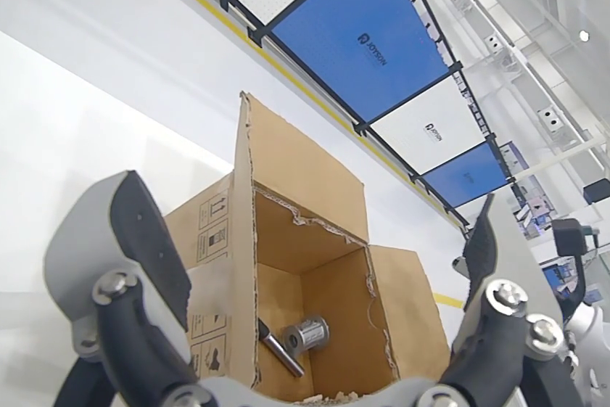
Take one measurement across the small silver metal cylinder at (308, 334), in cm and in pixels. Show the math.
Real span ≈ 7.6 cm
Opposite edges: (283, 344), (328, 327)
Apparent span = √((328 - 283)² + (344 - 327)²) = 48 px
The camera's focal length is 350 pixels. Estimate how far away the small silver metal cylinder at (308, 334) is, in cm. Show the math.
Depth = focal length · real span / apparent span = 350 · 7.6 / 48 = 55.4 cm
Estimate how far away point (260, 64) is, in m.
2.422
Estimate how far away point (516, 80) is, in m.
6.264
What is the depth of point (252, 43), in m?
2.468
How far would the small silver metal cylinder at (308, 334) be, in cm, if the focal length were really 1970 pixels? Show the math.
Depth = focal length · real span / apparent span = 1970 · 7.6 / 48 = 311.9 cm
